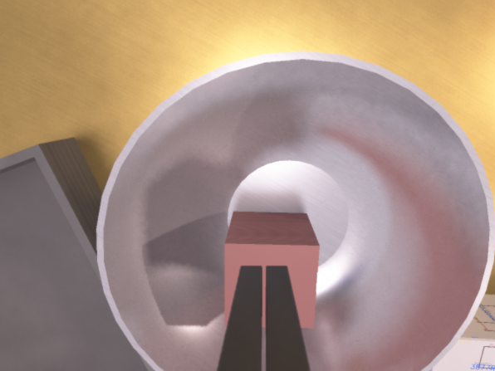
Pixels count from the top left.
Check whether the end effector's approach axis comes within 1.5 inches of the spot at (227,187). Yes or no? yes
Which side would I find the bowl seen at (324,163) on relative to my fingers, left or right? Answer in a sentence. Horizontally, the bowl seen at (324,163) is offset from the gripper to the right.
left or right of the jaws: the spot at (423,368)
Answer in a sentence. Relative to the end effector, the spot at (423,368) falls on the right.
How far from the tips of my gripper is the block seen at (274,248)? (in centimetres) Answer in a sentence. The separation between the fingertips and the block seen at (274,248) measures 4.5 centimetres.
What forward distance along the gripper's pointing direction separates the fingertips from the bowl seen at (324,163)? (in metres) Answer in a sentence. Along the tool axis, the bowl seen at (324,163) sits beyond the tool tip by 0.092 metres.
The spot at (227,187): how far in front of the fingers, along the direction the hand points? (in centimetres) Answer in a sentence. In the pointing direction, the distance still to close between the jaws and the spot at (227,187) is 9.1 centimetres.
